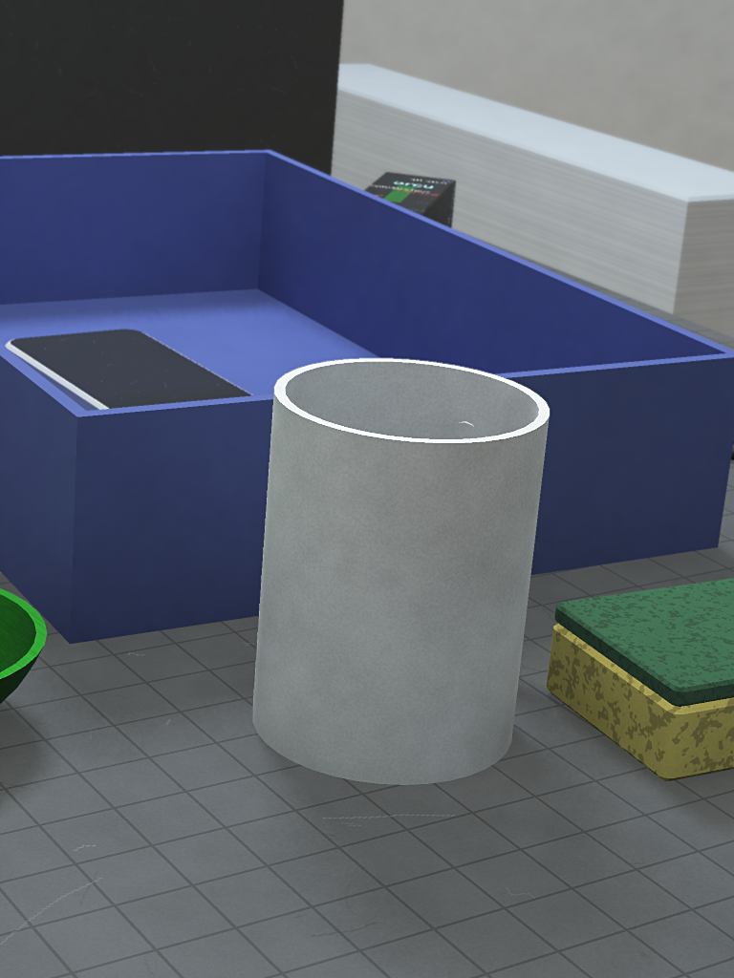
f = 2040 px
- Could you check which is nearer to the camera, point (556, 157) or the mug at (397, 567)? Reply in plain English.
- The mug at (397, 567) is the nearer one.
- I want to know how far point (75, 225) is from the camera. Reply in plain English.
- I'd estimate 39.4 inches.
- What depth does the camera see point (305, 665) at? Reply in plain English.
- I'd estimate 22.3 inches.
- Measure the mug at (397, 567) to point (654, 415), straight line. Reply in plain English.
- Best guess: 8.3 inches.
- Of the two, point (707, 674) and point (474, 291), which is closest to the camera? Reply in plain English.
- It looks like point (707, 674) is nearer.
